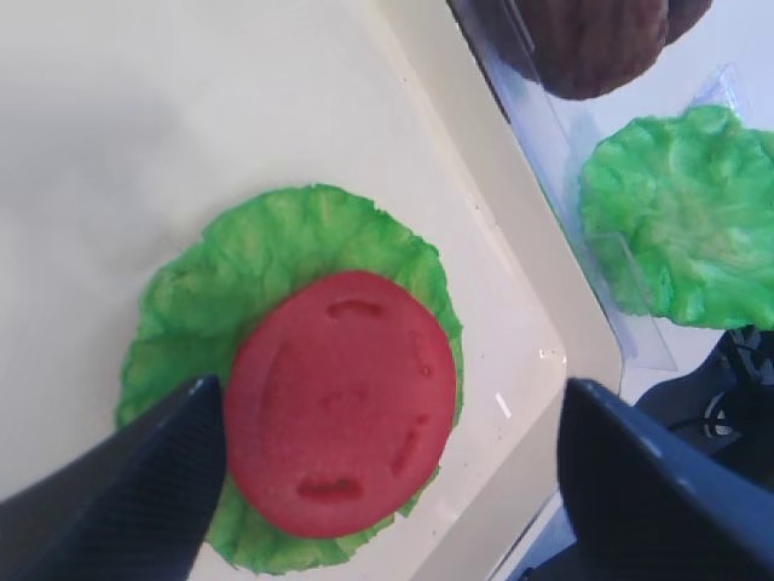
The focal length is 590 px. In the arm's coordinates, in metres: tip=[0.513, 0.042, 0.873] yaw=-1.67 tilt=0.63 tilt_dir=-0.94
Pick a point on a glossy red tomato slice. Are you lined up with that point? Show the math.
Glossy red tomato slice: pixel (342, 392)
Where the gripper would land if lowered vertically: (298, 367)
Offset right in the picture ≈ 0.014 m
Offset up in the picture ≈ -0.009 m
Picture right, in the arm's axes = (cos(yaw), sin(yaw)) = (cos(-1.67), sin(-1.67)) = (-0.099, -0.995)
Picture up, in the arm's axes = (-sin(yaw), cos(yaw)) = (0.995, -0.099)
Move = offset right * picture right + offset up * picture up = 0.014 * (-0.099, -0.995) + (-0.009) * (0.995, -0.099) = (-0.010, -0.013) m
Target = tip + move = (0.513, 0.042) + (-0.010, -0.013) = (0.503, 0.029) m
Length of the move = sqrt((-0.010)^2 + (-0.013)^2) = 0.016 m
Lined up (within 0.02 m)? 0.016 < 0.02, so yes
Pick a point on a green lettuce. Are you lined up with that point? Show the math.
Green lettuce: pixel (681, 184)
Where the gripper would land if lowered vertically: (298, 367)
Offset right in the picture ≈ 0.177 m
Offset up in the picture ≈ 0.066 m
Picture right, in the arm's axes = (cos(yaw), sin(yaw)) = (cos(-1.67), sin(-1.67)) = (-0.099, -0.995)
Picture up, in the arm's axes = (-sin(yaw), cos(yaw)) = (0.995, -0.099)
Move = offset right * picture right + offset up * picture up = 0.177 * (-0.099, -0.995) + 0.066 * (0.995, -0.099) = (0.048, -0.183) m
Target = tip + move = (0.513, 0.042) + (0.048, -0.183) = (0.561, -0.141) m
Length of the move = sqrt(0.048^2 + (-0.183)^2) = 0.189 m
Lined up (within 0.02 m)? 0.189 >= 0.02, so no
